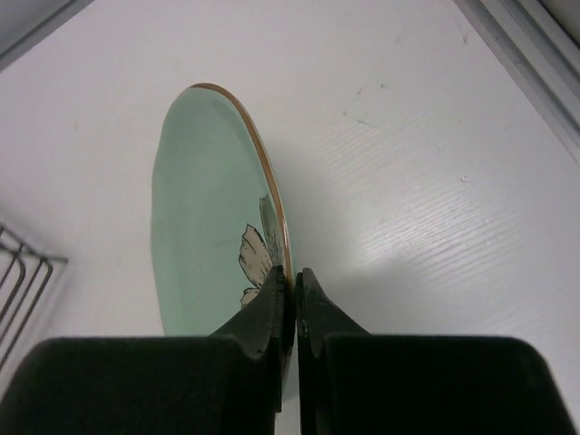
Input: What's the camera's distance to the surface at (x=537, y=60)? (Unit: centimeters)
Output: 23.7cm.
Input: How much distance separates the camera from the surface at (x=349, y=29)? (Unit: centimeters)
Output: 27.3cm.
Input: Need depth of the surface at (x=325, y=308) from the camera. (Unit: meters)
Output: 0.098m.
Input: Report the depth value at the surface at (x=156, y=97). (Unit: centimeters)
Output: 31.3cm.
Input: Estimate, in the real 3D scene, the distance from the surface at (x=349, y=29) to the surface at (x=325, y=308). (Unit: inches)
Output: 9.7in.
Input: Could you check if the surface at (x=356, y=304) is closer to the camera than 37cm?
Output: Yes.
